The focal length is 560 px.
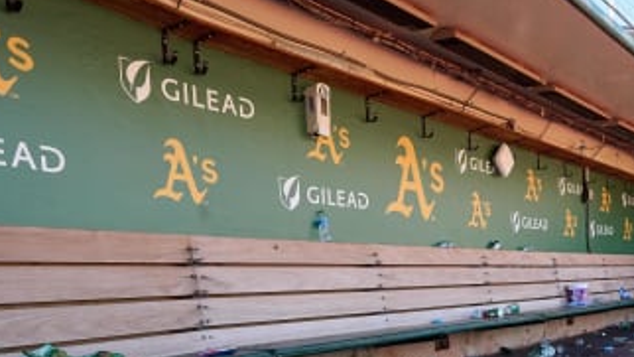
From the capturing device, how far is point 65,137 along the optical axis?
3.24 meters

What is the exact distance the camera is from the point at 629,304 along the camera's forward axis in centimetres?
727

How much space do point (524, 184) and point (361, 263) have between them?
3482 mm

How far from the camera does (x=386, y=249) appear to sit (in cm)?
469

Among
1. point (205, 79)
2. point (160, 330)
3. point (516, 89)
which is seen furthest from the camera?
point (516, 89)

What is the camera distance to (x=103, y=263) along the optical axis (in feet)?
10.0

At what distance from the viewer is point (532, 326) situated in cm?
614

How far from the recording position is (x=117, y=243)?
3147 mm

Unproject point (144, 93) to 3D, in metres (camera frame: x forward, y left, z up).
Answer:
(3.61, 1.00, 0.47)

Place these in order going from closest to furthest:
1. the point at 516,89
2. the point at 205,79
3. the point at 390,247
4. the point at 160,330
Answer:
the point at 160,330, the point at 205,79, the point at 390,247, the point at 516,89

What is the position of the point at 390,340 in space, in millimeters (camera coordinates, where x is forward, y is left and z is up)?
(3815, -542, -1162)

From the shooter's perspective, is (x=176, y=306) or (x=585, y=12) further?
(x=585, y=12)

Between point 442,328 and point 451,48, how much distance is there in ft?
8.03

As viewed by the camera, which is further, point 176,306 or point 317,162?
point 317,162

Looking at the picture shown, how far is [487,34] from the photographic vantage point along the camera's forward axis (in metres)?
4.84

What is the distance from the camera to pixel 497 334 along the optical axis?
18.5 ft

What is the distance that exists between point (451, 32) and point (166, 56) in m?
2.28

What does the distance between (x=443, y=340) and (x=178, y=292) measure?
2709mm

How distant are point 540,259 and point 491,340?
1446 millimetres

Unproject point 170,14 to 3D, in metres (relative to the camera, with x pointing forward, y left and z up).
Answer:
(3.64, 0.84, 0.94)

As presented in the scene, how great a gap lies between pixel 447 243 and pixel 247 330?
108 inches

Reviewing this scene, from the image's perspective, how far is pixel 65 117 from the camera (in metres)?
3.26

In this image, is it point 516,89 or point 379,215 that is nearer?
point 379,215
